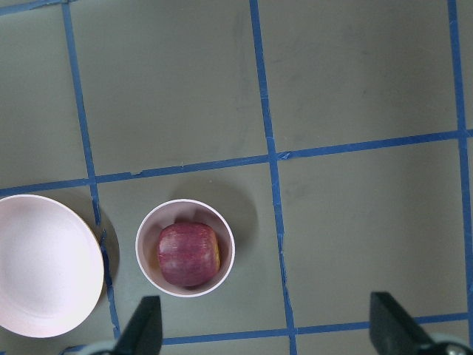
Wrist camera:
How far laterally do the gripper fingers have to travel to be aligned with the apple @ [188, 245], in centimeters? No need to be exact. left by 7 cm
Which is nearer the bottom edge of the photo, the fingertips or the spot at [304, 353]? the spot at [304, 353]
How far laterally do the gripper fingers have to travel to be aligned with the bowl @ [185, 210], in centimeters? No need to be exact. left by 8 cm
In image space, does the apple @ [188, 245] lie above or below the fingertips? above
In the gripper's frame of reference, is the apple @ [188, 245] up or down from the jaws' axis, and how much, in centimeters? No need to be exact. down by 5 cm
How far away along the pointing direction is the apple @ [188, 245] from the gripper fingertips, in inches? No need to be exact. 9 in
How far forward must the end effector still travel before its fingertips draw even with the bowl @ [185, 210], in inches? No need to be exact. 11 in
